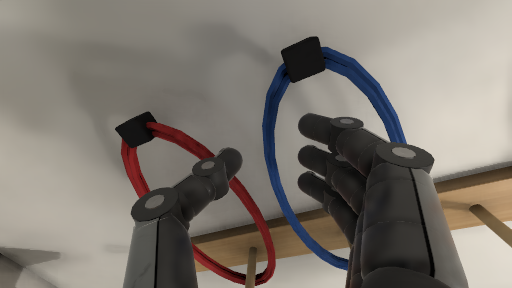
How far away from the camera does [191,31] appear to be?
161mm

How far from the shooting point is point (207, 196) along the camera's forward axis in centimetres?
10.3

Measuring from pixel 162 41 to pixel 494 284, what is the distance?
0.577 m

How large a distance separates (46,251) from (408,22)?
632 millimetres

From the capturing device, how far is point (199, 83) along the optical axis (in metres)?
0.182

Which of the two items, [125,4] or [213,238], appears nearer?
[125,4]

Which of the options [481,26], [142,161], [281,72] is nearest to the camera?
[281,72]

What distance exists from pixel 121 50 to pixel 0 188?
315 mm

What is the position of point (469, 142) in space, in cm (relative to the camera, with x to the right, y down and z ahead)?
(21.5, -0.2, 19.0)

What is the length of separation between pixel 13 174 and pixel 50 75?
7.37 inches

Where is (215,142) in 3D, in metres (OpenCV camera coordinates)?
(-0.046, -0.002, 0.213)

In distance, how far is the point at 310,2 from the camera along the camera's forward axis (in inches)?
5.73

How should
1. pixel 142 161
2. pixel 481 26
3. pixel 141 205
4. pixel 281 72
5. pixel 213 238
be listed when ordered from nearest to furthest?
pixel 141 205, pixel 281 72, pixel 481 26, pixel 142 161, pixel 213 238

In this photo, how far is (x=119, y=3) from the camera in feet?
0.509

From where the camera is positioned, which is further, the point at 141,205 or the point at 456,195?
the point at 456,195

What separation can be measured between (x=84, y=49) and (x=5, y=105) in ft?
0.435

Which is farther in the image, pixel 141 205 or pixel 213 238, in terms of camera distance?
pixel 213 238

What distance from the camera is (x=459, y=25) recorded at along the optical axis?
0.145 m

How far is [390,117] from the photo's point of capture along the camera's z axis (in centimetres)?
13.0

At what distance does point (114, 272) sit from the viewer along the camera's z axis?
1.241ft

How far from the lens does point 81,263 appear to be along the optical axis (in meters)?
0.371

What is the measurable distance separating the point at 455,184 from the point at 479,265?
0.646ft

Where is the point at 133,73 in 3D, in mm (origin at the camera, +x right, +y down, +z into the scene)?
(-118, -68, 182)
